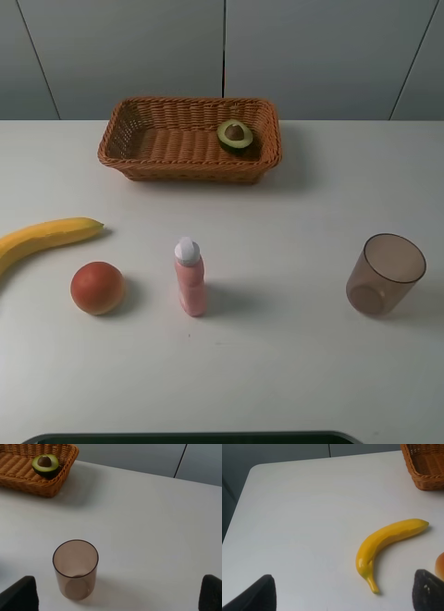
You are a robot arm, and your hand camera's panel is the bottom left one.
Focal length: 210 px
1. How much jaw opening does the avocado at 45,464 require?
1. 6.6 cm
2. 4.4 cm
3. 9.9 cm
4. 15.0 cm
1
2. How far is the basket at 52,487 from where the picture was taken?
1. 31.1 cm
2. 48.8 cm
2
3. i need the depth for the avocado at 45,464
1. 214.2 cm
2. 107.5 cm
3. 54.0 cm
3
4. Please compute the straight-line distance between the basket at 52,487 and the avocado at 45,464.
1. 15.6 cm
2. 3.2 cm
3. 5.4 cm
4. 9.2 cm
4
